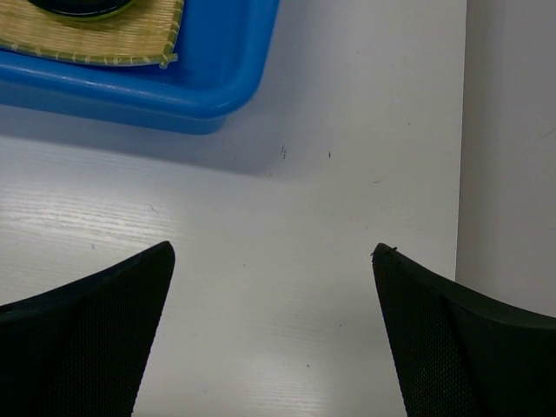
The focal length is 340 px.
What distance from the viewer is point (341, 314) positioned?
1.264 ft

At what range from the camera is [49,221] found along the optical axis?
1.150 ft

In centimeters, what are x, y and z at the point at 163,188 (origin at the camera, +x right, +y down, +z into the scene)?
(-13.4, -2.0, 37.4)

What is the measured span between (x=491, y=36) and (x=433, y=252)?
1.035ft

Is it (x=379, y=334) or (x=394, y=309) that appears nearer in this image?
(x=394, y=309)

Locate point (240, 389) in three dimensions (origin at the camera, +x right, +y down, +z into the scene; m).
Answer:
(-0.048, 0.194, 0.357)

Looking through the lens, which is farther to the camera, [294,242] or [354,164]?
[354,164]

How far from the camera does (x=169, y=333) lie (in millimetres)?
354

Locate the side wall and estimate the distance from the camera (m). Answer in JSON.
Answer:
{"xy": [512, 131], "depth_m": 0.417}

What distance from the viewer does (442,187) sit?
427 millimetres

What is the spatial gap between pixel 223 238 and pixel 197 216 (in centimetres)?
3.7

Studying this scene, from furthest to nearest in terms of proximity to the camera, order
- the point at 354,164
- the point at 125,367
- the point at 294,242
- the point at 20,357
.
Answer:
1. the point at 354,164
2. the point at 294,242
3. the point at 125,367
4. the point at 20,357

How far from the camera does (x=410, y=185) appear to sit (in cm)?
42.1

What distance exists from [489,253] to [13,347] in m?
0.474

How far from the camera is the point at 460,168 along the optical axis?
0.438 metres

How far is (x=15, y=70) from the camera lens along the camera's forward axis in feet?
0.745

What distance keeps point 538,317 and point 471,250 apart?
39.6cm

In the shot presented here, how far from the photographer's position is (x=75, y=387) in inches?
3.16
